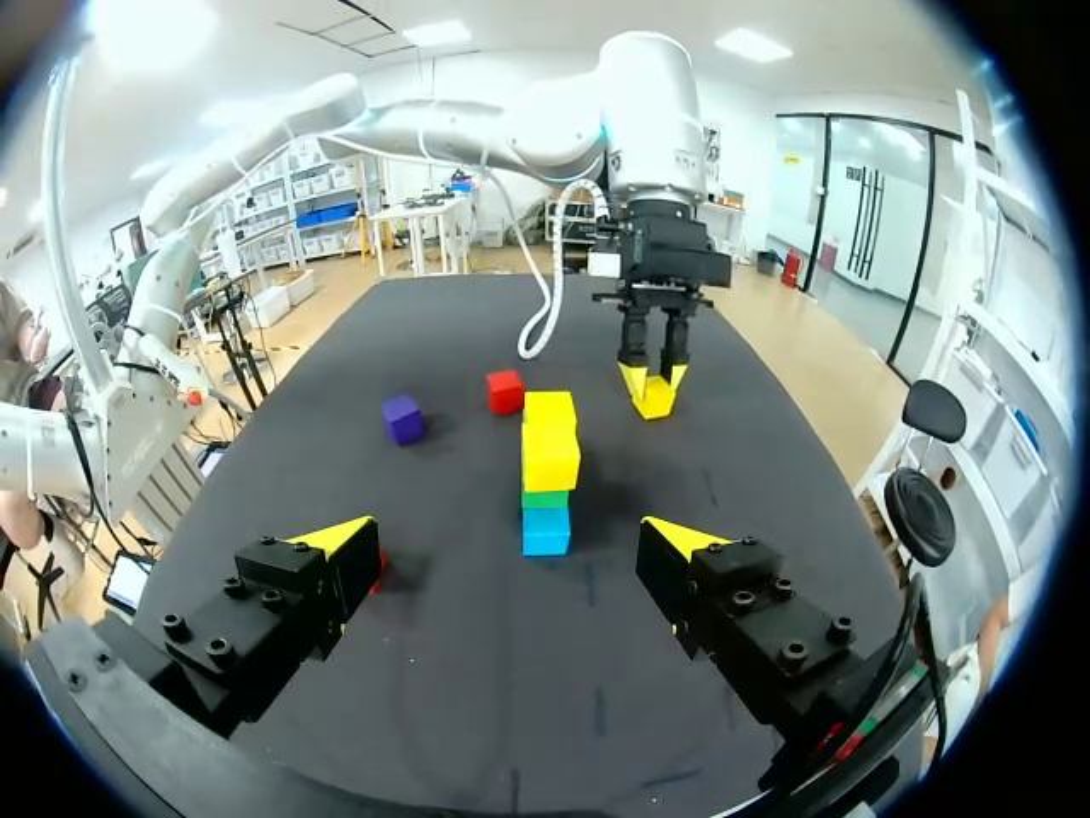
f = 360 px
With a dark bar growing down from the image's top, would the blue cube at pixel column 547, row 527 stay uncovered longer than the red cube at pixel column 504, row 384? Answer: Yes
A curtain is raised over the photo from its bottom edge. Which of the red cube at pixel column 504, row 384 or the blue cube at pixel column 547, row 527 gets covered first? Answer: The blue cube
